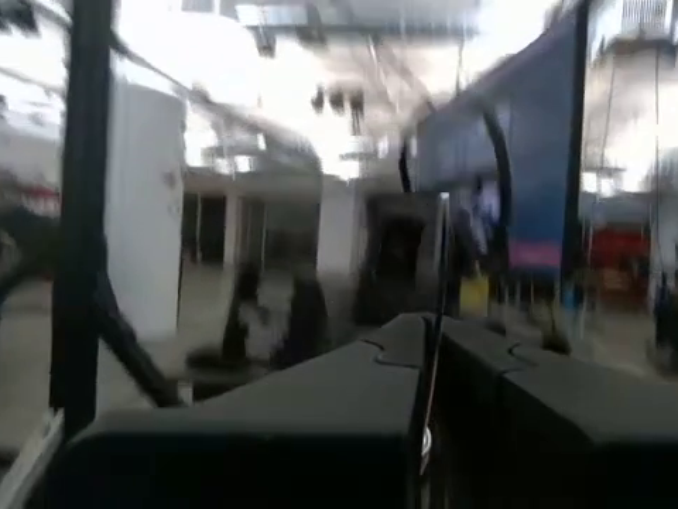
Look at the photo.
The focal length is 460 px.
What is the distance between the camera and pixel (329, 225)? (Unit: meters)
about 4.675 meters
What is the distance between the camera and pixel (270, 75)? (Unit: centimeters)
about 448.4 centimeters
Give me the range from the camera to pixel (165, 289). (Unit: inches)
about 161.0 inches
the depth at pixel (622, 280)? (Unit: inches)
about 174.7 inches
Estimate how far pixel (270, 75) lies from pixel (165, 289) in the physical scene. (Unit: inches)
about 87.3 inches
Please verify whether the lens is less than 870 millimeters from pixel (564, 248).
yep
